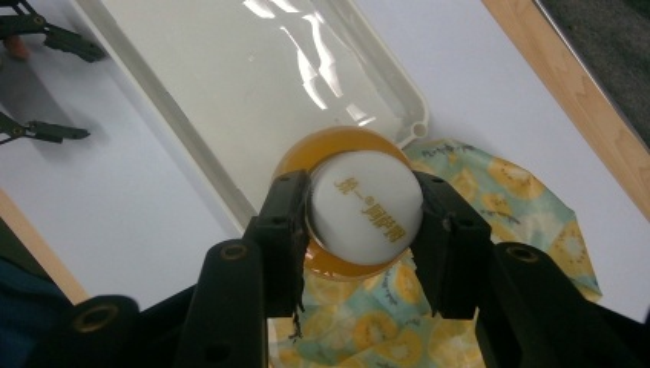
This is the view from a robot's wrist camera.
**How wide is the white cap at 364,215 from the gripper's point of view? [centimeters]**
3.2

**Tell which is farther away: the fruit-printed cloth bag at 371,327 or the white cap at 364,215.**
fruit-printed cloth bag

